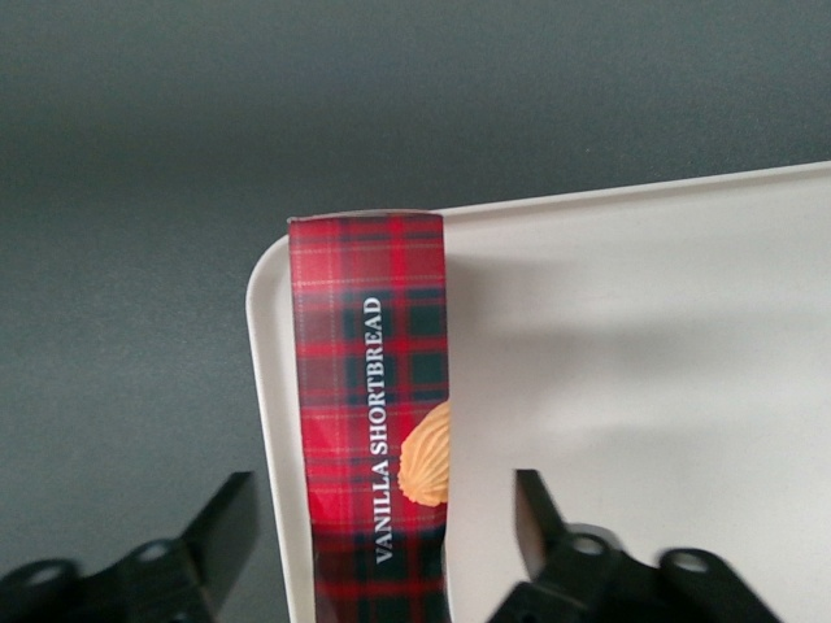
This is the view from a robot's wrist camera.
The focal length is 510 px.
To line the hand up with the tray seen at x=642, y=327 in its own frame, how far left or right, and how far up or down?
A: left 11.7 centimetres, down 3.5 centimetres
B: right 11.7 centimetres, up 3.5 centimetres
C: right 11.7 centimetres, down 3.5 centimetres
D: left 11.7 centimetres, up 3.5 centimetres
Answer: B
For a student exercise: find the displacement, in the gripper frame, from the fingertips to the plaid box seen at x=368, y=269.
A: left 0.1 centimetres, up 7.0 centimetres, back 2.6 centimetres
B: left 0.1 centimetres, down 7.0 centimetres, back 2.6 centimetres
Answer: A
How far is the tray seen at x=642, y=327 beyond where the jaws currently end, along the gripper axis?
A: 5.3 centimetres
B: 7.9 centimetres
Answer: B
